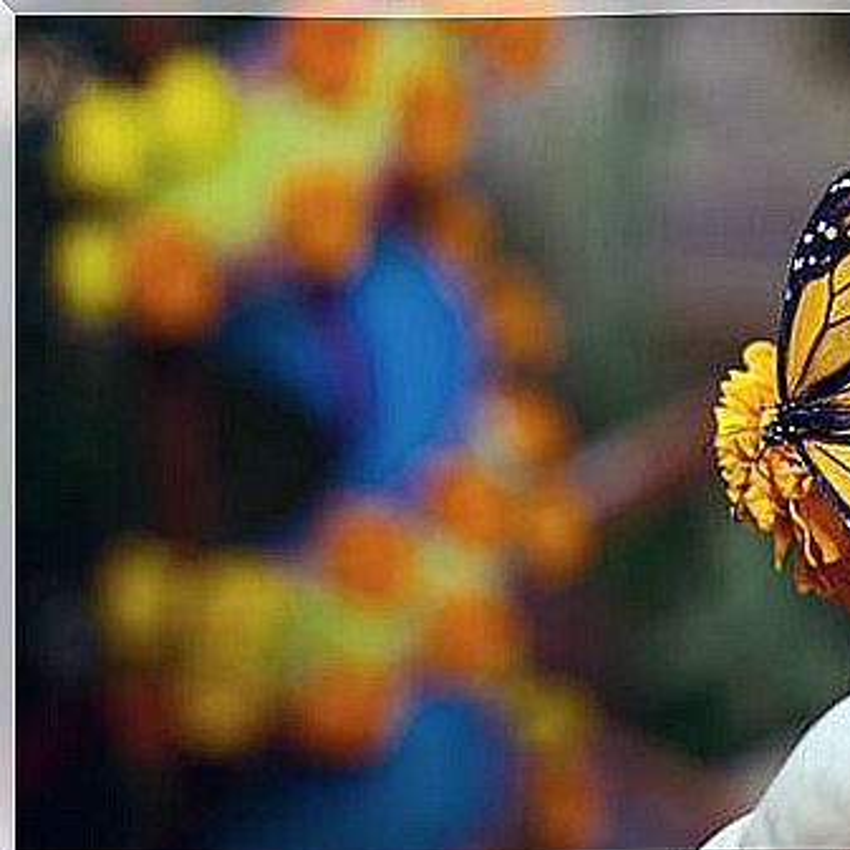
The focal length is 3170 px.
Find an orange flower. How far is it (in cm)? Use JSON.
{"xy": [780, 485], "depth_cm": 59.9}
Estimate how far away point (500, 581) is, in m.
0.627
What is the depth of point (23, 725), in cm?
62.7
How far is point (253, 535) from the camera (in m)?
0.626
